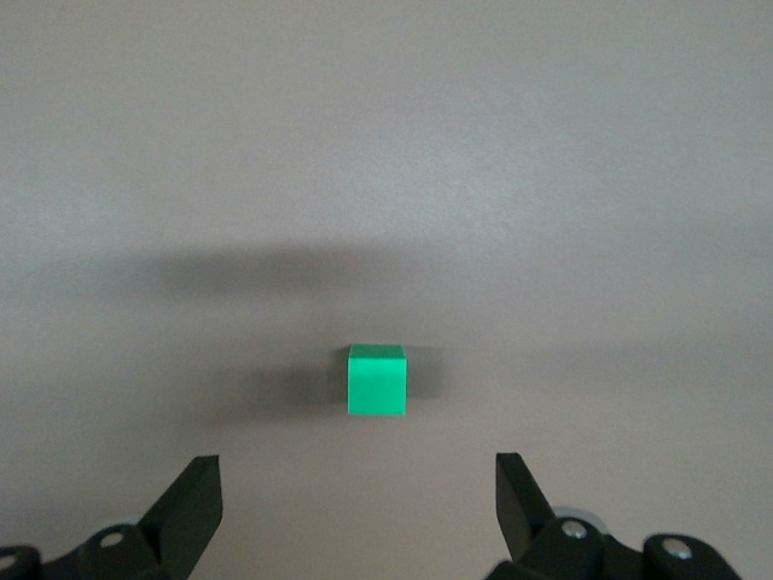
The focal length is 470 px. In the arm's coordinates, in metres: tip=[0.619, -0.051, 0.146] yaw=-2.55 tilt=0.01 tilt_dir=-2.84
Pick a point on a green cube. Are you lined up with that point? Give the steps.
Green cube: pixel (377, 365)
Spot straight below the gripper: (368, 366)
Error right in the image: about 0.005 m
Error up in the image: about 0.000 m
Image right, in the arm's axes = (cos(yaw), sin(yaw)) = (cos(-2.55), sin(-2.55)) = (-0.830, -0.558)
Image up, in the arm's axes = (-sin(yaw), cos(yaw)) = (0.558, -0.830)
Move = error right * image right + error up * image up = 0.005 * (-0.830, -0.558) + 0.000 * (0.558, -0.830) = (-0.004, -0.003) m
Target = tip + move = (0.619, -0.051) + (-0.004, -0.003) = (0.615, -0.054) m
Distance to move = sqrt((-0.004)^2 + (-0.003)^2) = 0.005 m
Lined up (within 0.02 m)? 0.005 < 0.02, so yes
